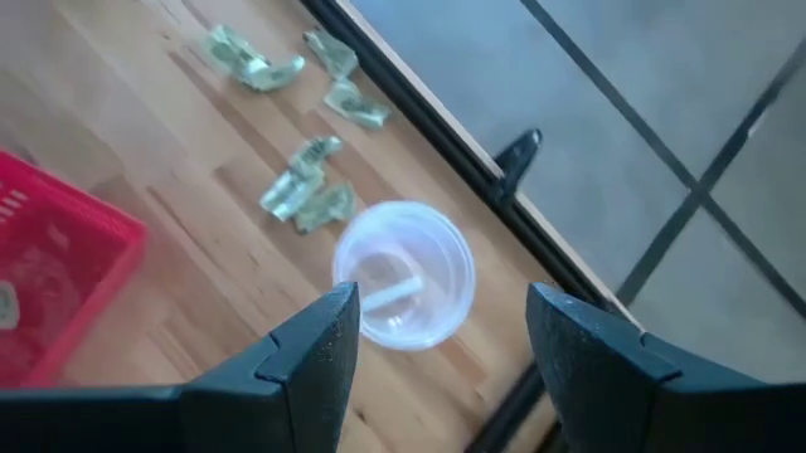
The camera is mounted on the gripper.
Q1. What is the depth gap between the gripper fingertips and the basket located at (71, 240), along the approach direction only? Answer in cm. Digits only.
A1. 19.3

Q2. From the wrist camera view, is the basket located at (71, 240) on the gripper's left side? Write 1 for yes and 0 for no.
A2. 1

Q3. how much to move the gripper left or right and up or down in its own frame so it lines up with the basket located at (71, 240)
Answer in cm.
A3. left: 27.4, down: 6.4

